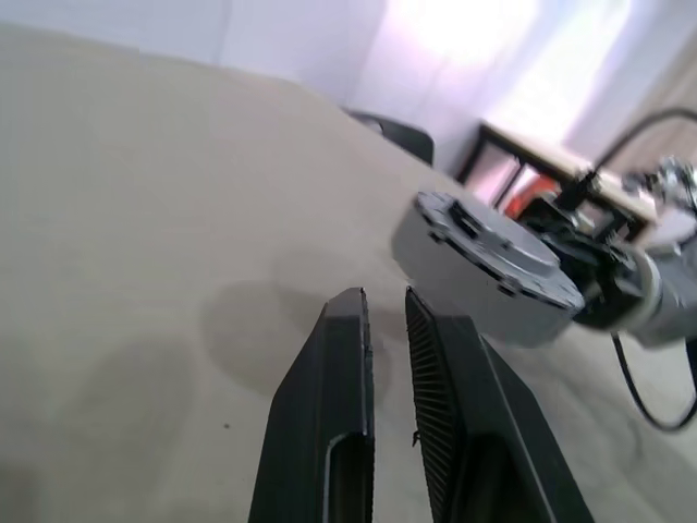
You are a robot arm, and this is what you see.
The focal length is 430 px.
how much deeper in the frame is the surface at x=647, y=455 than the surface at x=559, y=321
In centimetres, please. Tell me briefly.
12.6 centimeters behind.
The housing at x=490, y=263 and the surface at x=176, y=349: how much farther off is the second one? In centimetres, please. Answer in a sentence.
The gap is 3.3 centimeters.
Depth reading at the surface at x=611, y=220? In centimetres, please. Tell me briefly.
Roughly 29.2 centimeters from the viewpoint.
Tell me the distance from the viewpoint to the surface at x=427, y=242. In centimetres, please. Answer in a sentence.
I'd say 19.2 centimeters.
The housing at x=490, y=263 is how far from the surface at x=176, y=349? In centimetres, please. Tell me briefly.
Straight line: 15.5 centimeters.
